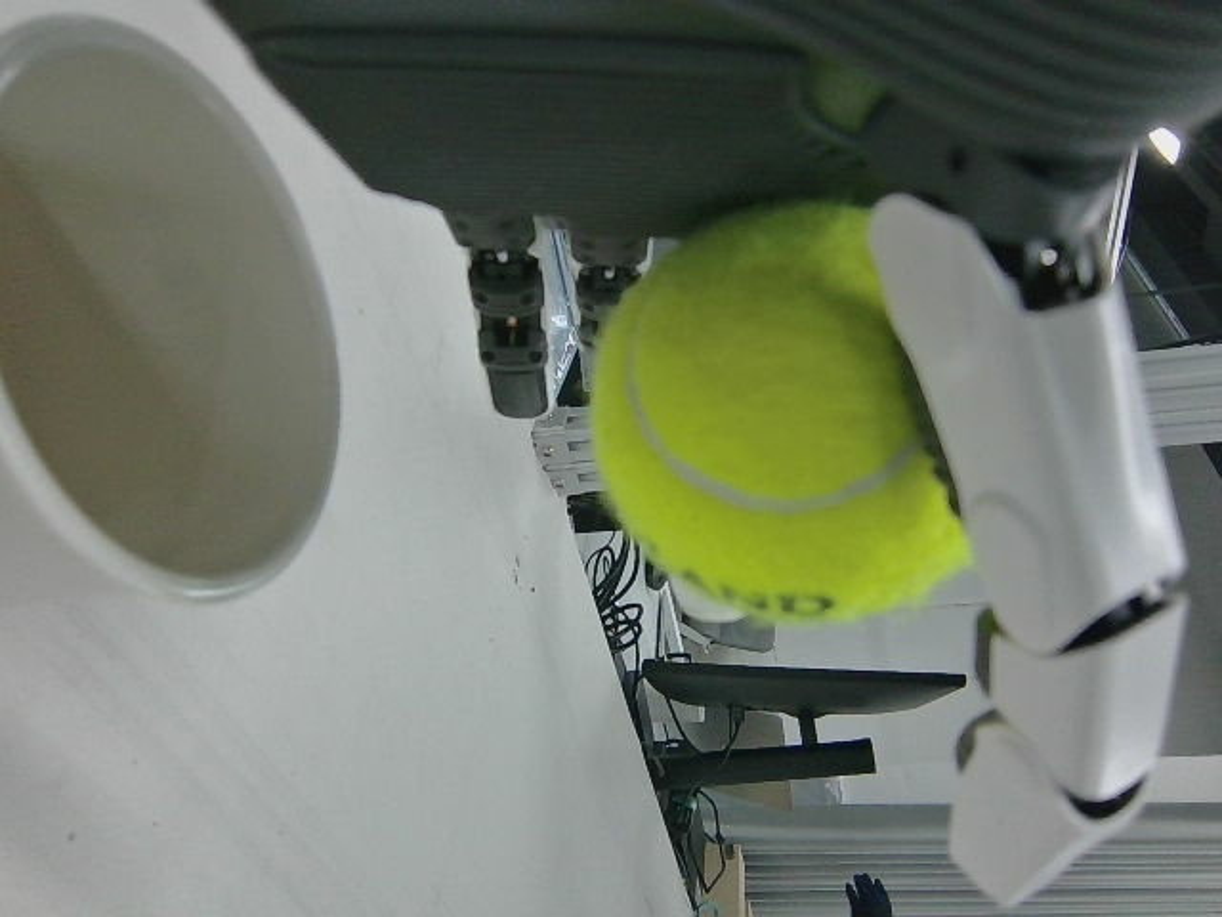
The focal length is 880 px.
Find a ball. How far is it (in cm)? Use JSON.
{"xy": [766, 467], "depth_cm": 9.8}
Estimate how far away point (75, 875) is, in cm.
23.0
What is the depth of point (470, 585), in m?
0.521
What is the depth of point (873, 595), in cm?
10.0
